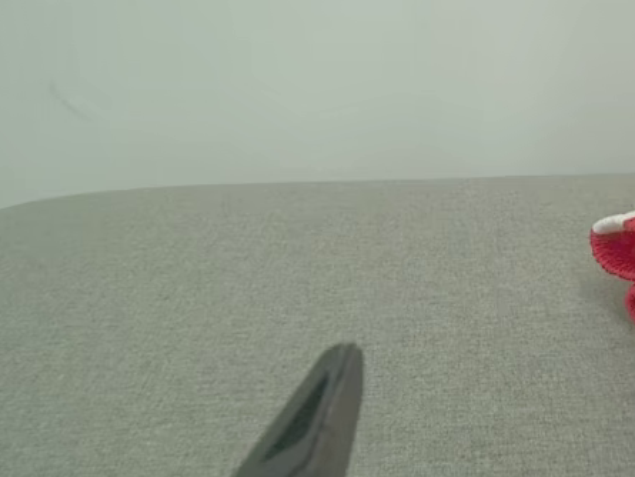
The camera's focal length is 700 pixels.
Identify the one closer to the camera: point (497, 222) or point (474, 29).

Point (497, 222) is in front.

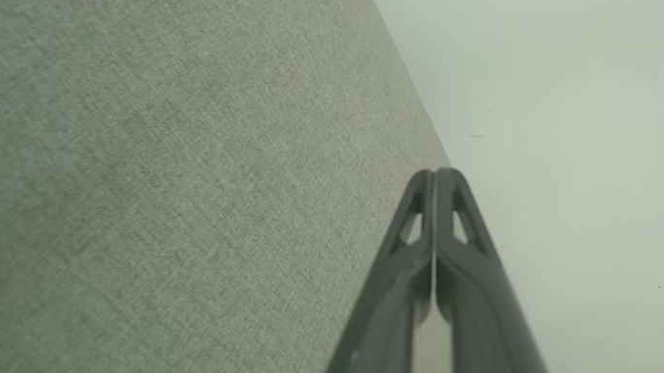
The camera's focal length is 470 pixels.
Identify the one closer to the camera: point (568, 215) or point (361, 265).

Point (361, 265) is in front.

